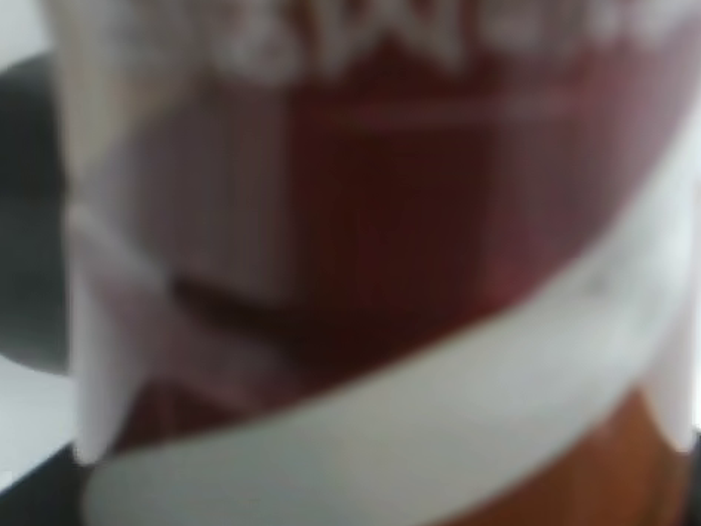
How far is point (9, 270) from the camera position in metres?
0.171

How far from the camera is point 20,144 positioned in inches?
6.77

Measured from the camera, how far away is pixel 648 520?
75mm

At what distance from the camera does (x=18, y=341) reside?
175 millimetres

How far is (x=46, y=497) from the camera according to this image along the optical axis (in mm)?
80

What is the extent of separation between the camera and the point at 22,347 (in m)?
0.176
